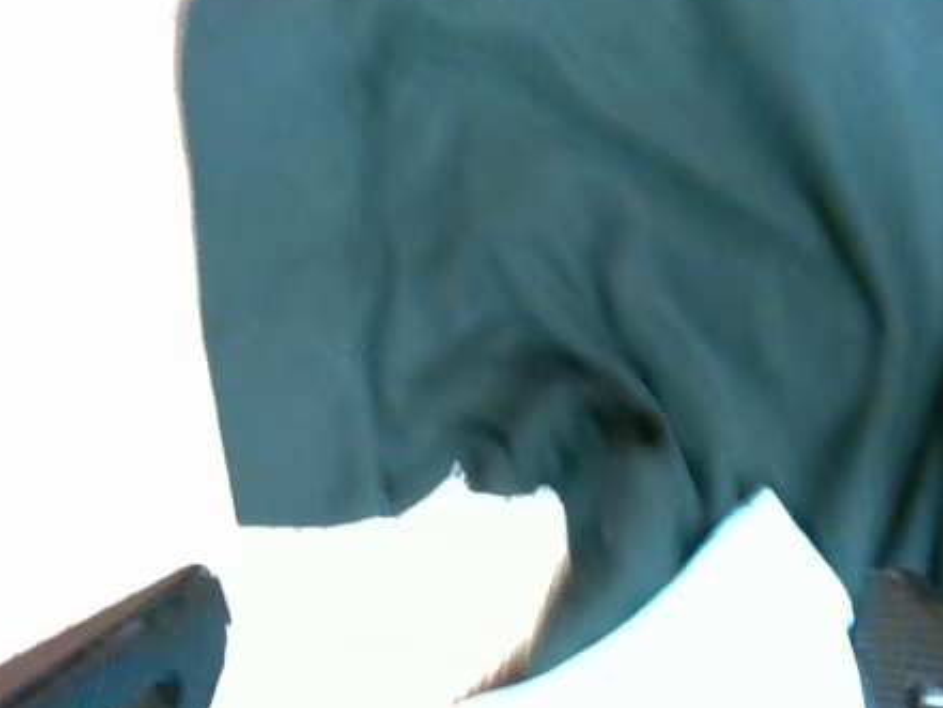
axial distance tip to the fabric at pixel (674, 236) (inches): 6.4
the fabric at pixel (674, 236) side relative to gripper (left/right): right
